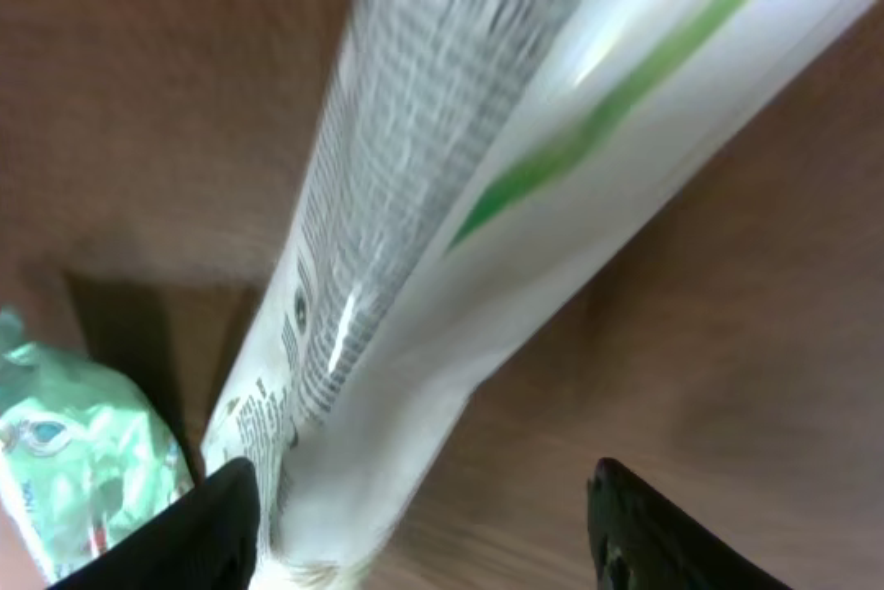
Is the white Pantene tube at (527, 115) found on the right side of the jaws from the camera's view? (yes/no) Yes.
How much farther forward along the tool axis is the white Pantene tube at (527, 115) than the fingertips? 8 millimetres forward.
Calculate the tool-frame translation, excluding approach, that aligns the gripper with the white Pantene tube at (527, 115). 16 millimetres right and 63 millimetres up.
